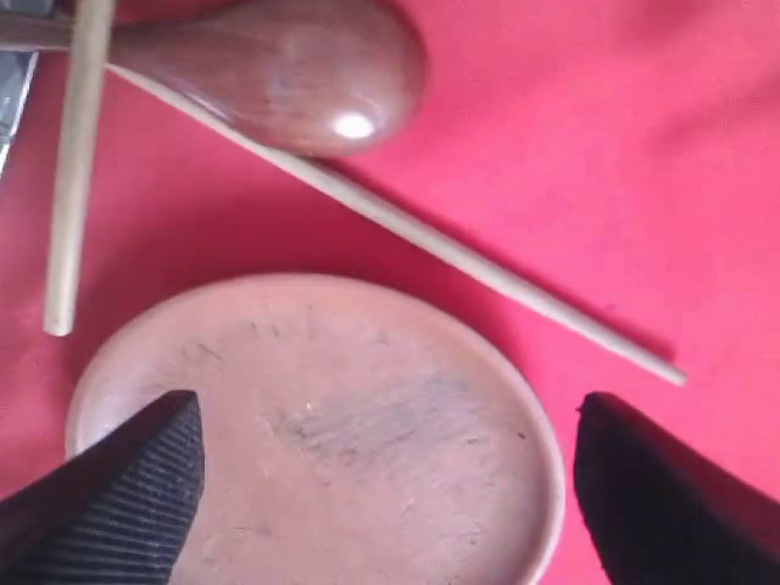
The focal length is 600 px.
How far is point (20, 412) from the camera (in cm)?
19.7
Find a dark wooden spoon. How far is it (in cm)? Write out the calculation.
Position in the image: (315, 78)
Opposite edges: (150, 78), (423, 78)
Apparent span = 423 - 150 = 273 px
Real span ≈ 6.3 cm
Distance from the camera = focal length * real span / apparent span = 600 * 6.3 / 273 = 13.8 cm
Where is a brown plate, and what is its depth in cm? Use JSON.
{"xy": [383, 451], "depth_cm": 18.0}
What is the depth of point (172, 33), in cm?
13.5
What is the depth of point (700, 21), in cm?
12.9
